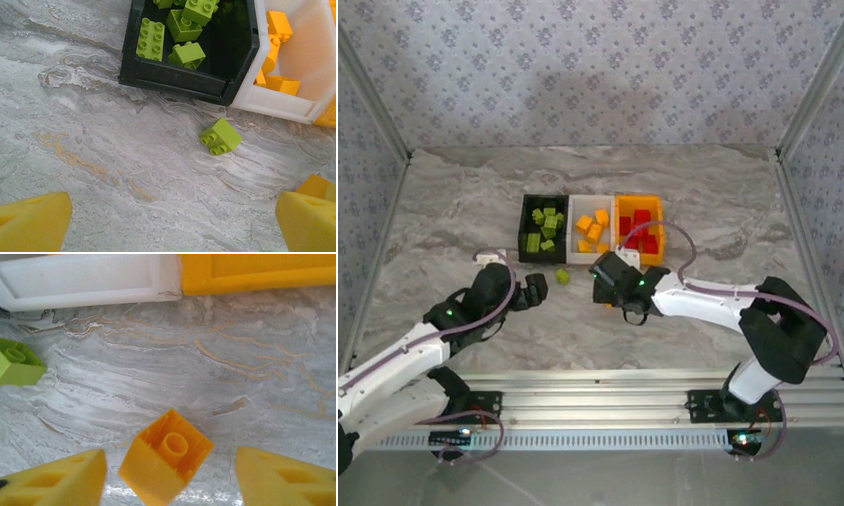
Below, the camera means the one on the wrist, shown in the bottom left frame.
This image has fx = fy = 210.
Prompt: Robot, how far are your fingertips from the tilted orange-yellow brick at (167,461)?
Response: 0.3 cm

